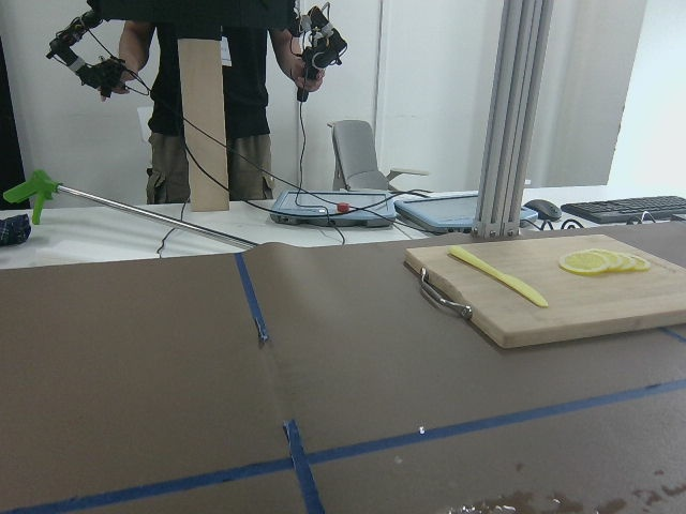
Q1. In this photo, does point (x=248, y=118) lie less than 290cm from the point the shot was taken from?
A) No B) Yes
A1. B

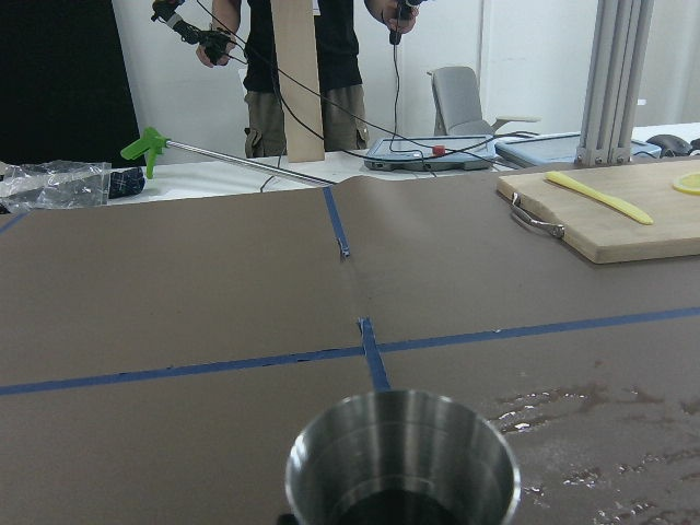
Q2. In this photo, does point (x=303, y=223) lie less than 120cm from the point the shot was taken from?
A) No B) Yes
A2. B

